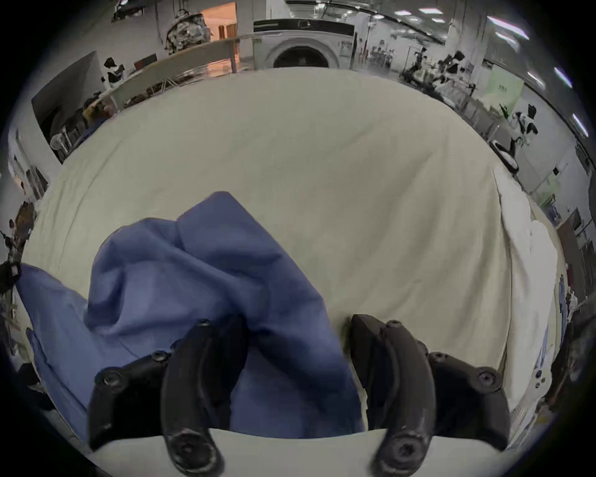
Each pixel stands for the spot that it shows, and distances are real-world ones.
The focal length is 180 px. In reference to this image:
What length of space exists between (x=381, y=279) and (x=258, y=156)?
0.156 meters

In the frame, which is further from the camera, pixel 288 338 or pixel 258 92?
pixel 258 92

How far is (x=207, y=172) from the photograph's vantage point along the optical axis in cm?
15.4

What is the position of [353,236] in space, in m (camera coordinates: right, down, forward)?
(0.040, -0.001, 0.124)

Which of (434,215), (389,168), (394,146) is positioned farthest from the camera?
(394,146)

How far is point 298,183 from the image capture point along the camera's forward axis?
5.76 inches

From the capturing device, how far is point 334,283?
0.359 ft

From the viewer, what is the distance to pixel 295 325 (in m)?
0.086

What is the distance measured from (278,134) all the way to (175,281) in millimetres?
180

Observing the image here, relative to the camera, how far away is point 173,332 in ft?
0.279

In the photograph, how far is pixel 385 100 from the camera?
271 mm

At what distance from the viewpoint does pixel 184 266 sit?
10.2 centimetres

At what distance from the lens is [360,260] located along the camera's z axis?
11.6 cm

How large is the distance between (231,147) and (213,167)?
1.35 inches

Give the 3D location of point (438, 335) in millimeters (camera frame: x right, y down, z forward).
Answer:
(103, 71, 89)

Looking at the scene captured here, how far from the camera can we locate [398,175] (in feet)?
0.509

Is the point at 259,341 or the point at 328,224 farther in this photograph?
the point at 328,224

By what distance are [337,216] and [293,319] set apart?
81 millimetres

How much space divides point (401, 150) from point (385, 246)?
14.4cm

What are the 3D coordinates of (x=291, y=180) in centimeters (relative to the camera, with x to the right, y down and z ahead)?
(-0.6, -5.0, 14.7)

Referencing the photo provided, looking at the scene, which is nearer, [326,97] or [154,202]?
[154,202]

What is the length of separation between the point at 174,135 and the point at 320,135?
0.216 metres

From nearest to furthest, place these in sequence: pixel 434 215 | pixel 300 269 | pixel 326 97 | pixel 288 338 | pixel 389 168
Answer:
pixel 288 338 < pixel 300 269 < pixel 434 215 < pixel 389 168 < pixel 326 97
